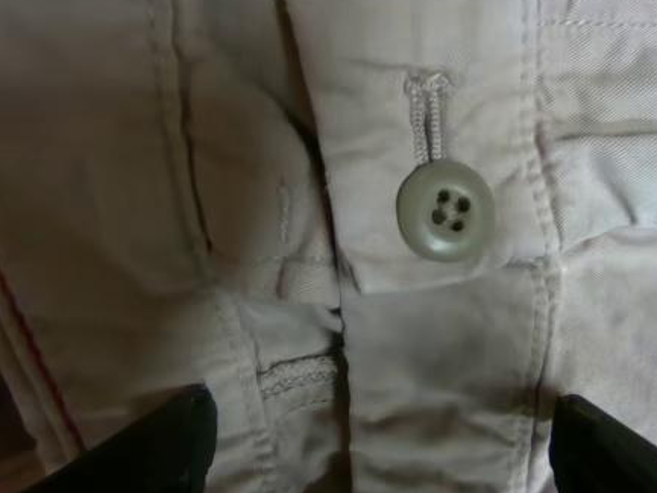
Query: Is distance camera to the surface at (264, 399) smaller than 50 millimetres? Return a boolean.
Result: False
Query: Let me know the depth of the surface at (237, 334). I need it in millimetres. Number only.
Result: 93
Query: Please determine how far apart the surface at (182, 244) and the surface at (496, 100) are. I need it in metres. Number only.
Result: 0.060
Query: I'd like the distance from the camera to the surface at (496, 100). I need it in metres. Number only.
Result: 0.082
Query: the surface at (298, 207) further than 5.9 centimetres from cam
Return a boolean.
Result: True
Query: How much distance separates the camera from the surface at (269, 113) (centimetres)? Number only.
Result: 8.5
